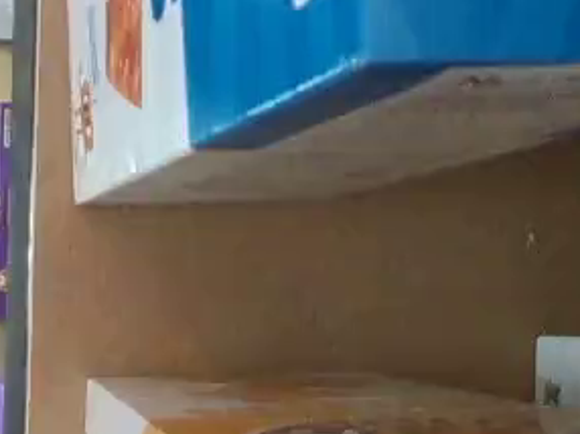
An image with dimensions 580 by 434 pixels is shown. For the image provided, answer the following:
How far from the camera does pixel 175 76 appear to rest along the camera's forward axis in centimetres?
20.7

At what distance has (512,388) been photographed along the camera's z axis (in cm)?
36.5

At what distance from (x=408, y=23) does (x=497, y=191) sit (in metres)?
0.243

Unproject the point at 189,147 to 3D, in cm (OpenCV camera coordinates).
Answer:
(-1.7, -1.2, 20.1)

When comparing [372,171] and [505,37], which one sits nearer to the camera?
[505,37]

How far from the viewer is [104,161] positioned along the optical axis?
0.278 meters

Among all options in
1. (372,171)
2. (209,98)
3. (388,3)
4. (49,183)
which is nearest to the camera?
(388,3)

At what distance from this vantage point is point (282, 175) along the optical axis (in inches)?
10.16

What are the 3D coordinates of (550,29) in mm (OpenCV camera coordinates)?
(26, -19, 128)

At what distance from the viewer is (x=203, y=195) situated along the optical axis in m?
0.306

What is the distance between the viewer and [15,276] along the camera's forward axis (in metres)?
0.367

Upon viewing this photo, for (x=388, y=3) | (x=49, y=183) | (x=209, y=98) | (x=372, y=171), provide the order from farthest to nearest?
(x=49, y=183)
(x=372, y=171)
(x=209, y=98)
(x=388, y=3)

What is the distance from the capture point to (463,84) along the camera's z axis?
0.142 meters

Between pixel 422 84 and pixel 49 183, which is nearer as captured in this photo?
pixel 422 84

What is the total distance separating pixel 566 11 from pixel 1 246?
66.8cm

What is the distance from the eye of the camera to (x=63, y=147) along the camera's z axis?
32.6cm

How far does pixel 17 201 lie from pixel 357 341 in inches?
4.30

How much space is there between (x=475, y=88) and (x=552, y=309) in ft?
0.762

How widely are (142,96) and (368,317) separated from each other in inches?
5.37

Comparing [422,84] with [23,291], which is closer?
[422,84]

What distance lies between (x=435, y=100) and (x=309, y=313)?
0.193 m

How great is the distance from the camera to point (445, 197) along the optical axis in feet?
1.178

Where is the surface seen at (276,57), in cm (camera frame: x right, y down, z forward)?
(-0.2, -2.0, 15.5)
